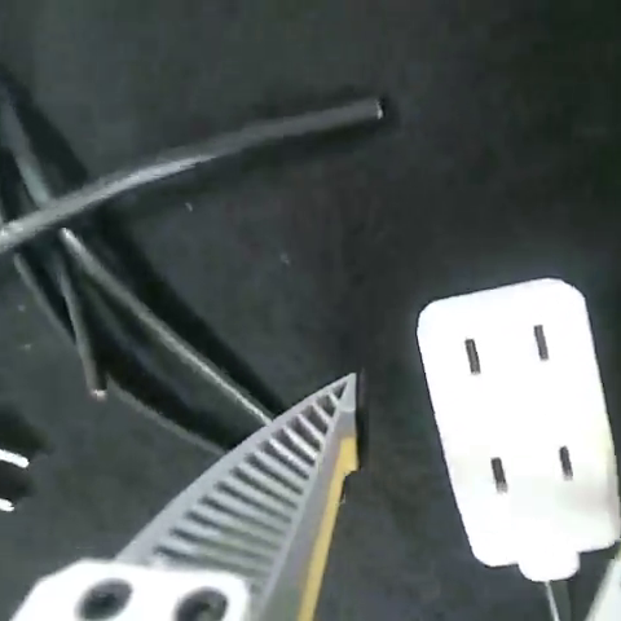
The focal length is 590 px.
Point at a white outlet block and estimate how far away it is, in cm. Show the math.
Pixel: (509, 361)
Endpoints: (494, 288), (555, 578)
Size in the image = sqrt((555 - 494)^2 + (578 - 288)^2) = 296 px
Actual size: about 5.5 cm
Distance from the camera = focal length * actual size / size in the image = 590 * 5.5 / 296 = 11.0 cm
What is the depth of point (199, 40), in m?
0.122
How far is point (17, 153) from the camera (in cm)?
13.1
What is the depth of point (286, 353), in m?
0.132
